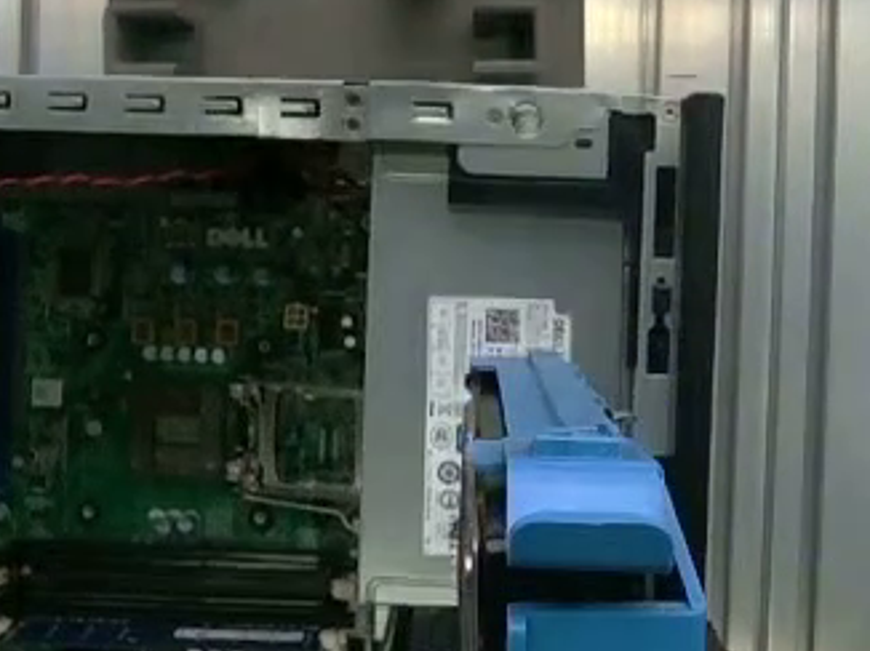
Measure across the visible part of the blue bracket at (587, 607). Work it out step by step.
True size ≈ 2.1 cm
Endpoints: (508, 615), (702, 597)
Apparent size = √((702 − 508)² + (615 − 597)²) = 195 px
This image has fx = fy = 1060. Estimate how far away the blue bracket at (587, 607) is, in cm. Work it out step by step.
Depth = focal length × true size / apparent size = 1060 × 2.1 / 195 = 11.4 cm
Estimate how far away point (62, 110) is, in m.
0.30
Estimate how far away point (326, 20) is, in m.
0.47
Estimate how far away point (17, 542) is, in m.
0.45
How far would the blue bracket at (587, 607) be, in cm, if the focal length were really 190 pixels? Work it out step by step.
Depth = focal length × true size / apparent size = 190 × 2.1 / 195 = 2.0 cm
